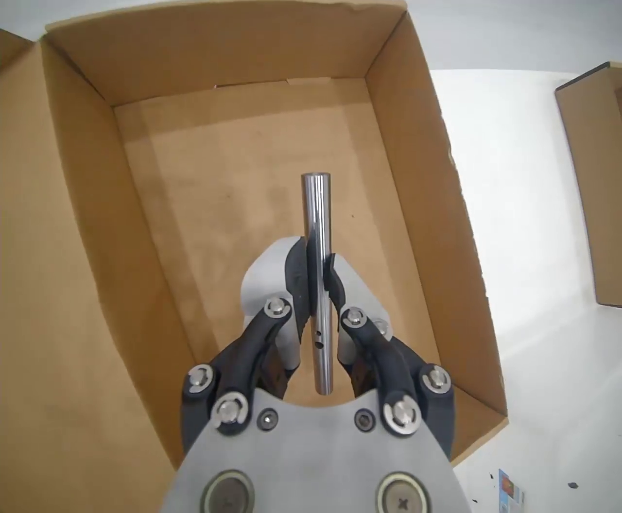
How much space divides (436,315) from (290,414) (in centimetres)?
21.7

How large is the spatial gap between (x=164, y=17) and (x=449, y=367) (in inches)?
13.95

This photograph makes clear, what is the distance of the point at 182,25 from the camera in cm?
13.0

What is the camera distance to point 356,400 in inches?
2.51

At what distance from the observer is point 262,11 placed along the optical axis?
133 mm

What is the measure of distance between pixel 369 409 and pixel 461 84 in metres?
0.356

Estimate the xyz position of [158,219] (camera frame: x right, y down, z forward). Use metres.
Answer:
(-0.109, -0.028, 0.174)

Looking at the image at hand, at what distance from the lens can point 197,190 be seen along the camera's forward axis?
178 millimetres

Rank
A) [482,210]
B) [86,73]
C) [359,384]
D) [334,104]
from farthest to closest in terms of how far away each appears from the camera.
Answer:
[482,210], [334,104], [86,73], [359,384]

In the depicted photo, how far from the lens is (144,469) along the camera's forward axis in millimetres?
109

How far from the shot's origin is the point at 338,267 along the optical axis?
0.118 metres

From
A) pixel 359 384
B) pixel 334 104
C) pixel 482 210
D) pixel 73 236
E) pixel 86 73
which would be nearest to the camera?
pixel 359 384

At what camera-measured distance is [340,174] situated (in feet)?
0.684

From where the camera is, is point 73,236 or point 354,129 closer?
point 73,236

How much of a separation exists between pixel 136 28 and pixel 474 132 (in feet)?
1.049

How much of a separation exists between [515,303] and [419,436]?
0.315 meters

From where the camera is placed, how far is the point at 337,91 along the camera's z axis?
208 mm

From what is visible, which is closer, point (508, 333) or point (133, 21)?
point (133, 21)

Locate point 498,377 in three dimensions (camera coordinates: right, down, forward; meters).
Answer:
(0.161, 0.098, 0.178)

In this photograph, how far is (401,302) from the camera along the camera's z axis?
228 millimetres

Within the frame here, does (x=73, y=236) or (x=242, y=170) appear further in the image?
(x=242, y=170)

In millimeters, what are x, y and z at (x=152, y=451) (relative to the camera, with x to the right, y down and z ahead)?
(-76, 99, 110)

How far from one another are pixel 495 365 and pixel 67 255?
296mm
